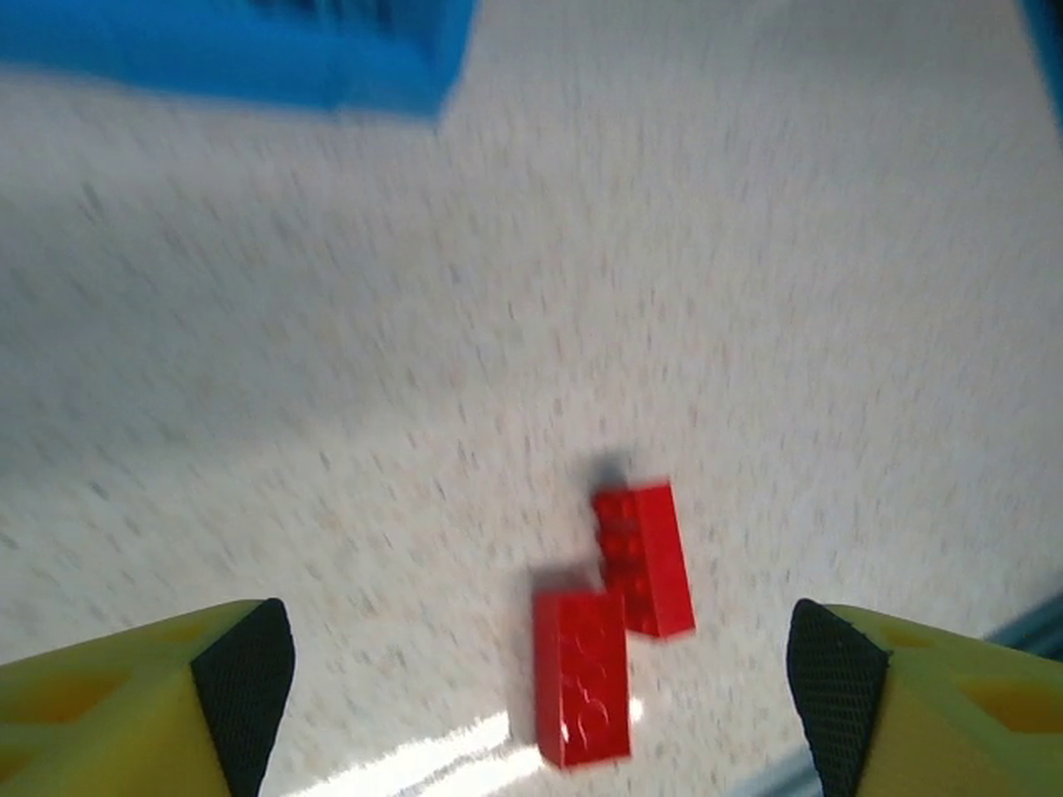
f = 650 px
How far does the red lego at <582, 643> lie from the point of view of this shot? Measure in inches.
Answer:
10.0 inches
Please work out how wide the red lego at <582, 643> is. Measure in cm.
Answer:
3.6 centimetres
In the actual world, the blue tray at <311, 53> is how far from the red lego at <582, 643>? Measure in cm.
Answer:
23.6 centimetres
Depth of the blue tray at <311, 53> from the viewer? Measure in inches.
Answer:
8.5 inches
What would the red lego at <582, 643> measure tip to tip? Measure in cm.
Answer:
6.3 centimetres
